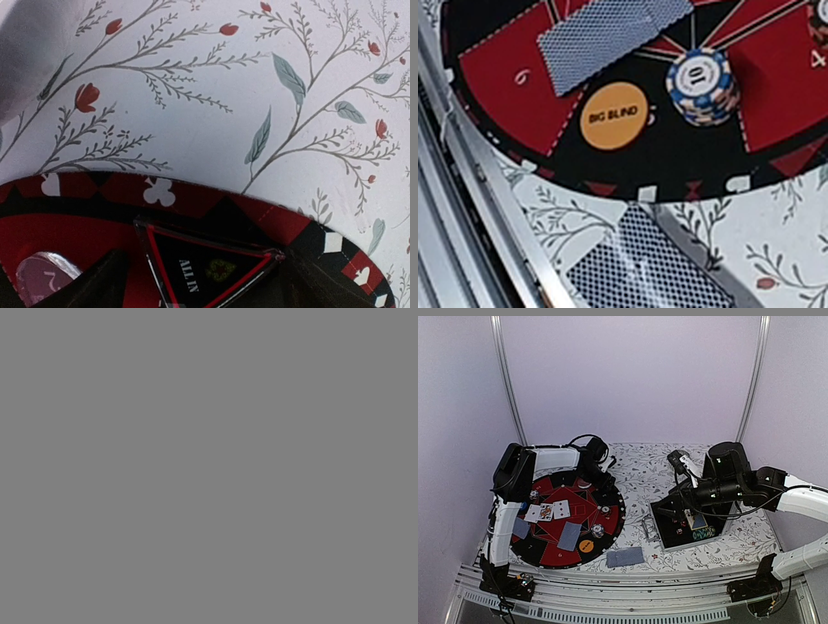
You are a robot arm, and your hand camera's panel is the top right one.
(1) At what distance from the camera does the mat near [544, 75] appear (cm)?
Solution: 45.2
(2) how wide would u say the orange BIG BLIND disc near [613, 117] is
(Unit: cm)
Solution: 4.9
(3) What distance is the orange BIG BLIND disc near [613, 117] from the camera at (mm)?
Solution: 407
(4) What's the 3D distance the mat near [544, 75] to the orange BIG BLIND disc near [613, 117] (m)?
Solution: 0.077
